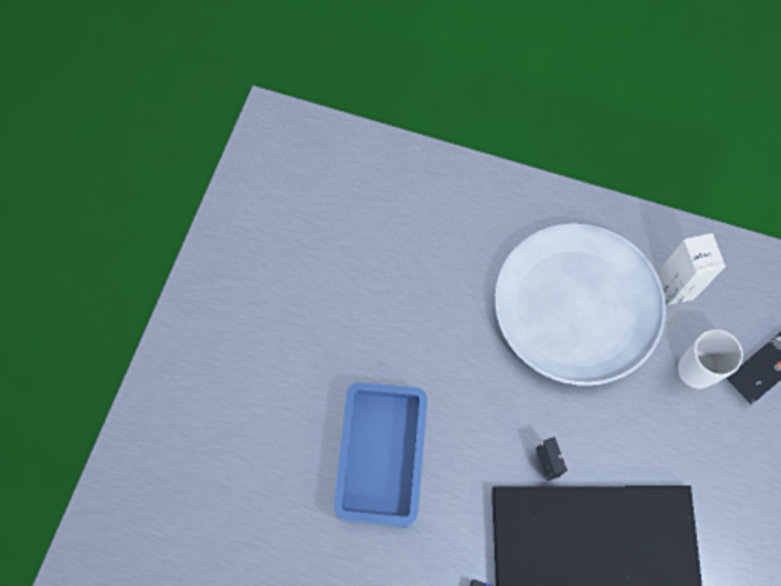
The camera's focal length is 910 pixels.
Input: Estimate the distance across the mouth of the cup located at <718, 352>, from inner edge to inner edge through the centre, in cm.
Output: 5 cm
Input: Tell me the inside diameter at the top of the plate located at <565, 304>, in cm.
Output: 19 cm
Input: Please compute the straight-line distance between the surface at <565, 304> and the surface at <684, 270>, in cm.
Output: 14 cm
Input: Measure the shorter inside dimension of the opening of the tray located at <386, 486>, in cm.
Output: 7 cm
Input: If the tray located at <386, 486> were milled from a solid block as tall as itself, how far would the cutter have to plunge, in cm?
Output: 2 cm
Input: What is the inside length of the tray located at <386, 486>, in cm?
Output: 13 cm
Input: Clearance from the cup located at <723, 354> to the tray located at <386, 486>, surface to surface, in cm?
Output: 29 cm
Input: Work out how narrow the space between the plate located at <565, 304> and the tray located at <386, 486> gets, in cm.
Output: 11 cm
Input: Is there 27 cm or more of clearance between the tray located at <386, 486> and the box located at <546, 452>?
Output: No
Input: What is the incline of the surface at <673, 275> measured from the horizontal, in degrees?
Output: 90°
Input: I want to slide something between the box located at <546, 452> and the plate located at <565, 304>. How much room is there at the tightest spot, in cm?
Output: 7 cm
